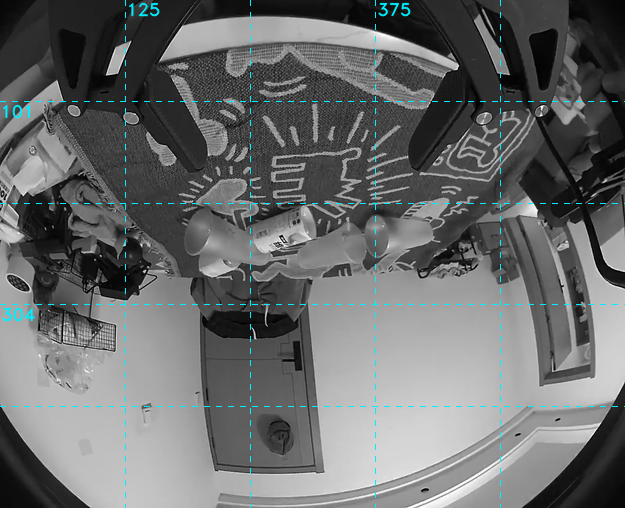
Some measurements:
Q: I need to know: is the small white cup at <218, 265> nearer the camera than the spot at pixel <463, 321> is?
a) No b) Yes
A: b)
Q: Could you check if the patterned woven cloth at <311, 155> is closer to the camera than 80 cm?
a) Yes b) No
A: a)
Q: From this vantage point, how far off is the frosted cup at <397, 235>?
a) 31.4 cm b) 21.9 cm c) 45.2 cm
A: c)
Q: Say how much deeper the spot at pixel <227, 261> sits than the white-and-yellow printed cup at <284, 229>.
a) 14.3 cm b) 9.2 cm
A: b)
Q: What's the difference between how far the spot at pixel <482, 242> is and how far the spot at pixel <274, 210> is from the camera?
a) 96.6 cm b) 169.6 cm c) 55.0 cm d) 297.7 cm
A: b)
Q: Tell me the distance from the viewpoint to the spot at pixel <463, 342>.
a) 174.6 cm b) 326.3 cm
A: a)
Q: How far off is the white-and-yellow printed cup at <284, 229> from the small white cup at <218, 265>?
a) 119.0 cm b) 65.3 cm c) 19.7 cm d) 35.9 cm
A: c)
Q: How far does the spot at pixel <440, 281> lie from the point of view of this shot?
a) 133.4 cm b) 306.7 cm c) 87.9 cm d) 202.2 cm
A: d)
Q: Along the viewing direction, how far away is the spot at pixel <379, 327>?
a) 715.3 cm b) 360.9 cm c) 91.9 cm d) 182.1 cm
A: d)
